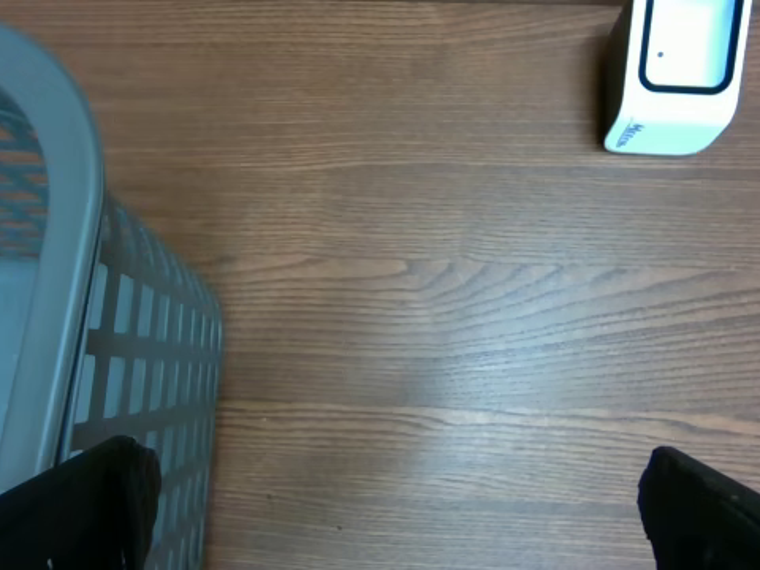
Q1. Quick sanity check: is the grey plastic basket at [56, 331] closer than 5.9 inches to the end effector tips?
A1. Yes

